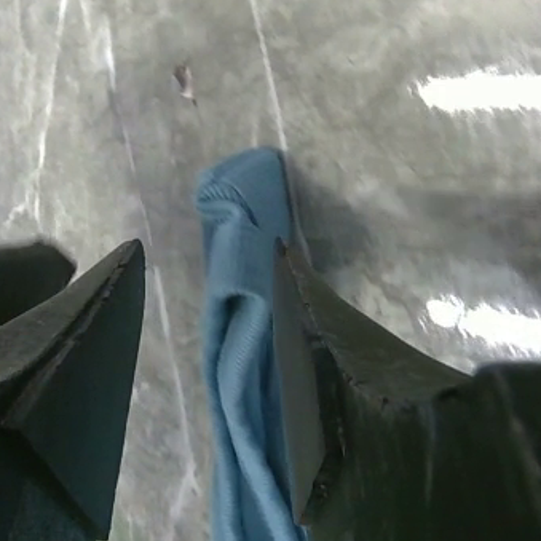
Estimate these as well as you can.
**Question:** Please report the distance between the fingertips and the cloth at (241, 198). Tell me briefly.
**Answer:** Estimated at 1.4 inches.

